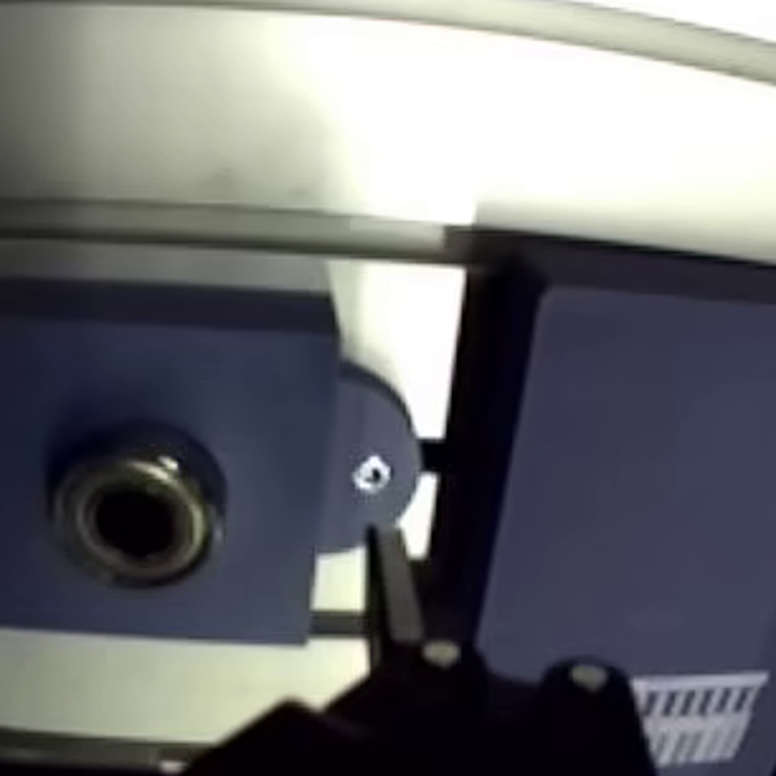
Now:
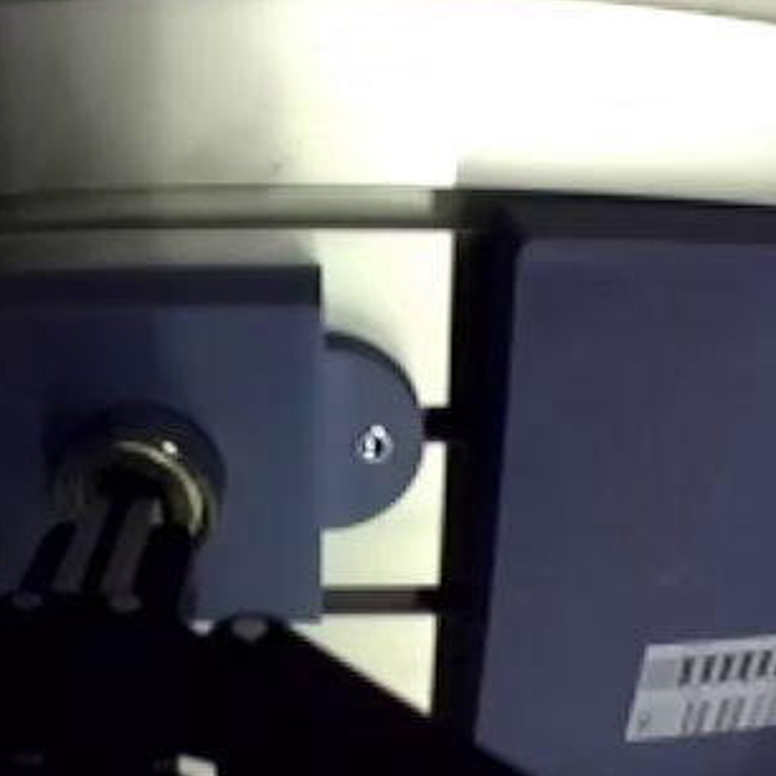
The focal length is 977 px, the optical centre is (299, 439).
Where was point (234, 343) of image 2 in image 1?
[249, 368]
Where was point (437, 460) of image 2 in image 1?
[429, 491]
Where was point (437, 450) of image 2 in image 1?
[430, 481]
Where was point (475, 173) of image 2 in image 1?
[493, 213]
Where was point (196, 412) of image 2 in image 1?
[205, 433]
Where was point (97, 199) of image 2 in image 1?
[113, 210]
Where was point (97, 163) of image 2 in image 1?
[116, 174]
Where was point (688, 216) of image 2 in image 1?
[695, 270]
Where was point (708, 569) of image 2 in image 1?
[680, 608]
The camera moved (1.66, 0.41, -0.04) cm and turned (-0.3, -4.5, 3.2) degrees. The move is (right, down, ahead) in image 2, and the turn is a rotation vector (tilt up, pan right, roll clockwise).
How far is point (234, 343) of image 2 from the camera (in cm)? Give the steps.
Same point in image 1: (249, 368)
Lens distortion: small
Without the rotation = (249, 368) rotated by (0.3, 4.5, -3.2) degrees = (322, 364)
Parallax in x = 322 - 234 = 88 px
Pixels from centre = 322 - 299 = 23 px
Depth = (focal length · move right - pixels from centre · move ahead) / parallax = (977 · 1.66 - 23 · (-0.04)) / 88 = (1621.82 - (-0.92)) / 88 = 1622.74 / 88 = 18.4 cm
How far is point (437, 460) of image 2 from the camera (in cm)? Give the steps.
Same point in image 1: (429, 491)
Lens distortion: small
Without the rotation = (429, 491) rotated by (0.3, 4.5, -3.2) degrees = (511, 477)
Parallax in x = 511 - 437 = 74 px
Pixels from centre = 511 - 299 = 212 px
Depth = (focal length · move right - pixels from centre · move ahead) / parallax = (977 · 1.66 - 212 · (-0.04)) / 74 = (1621.82 - (-8.48)) / 74 = 1630.3 / 74 = 22.0 cm
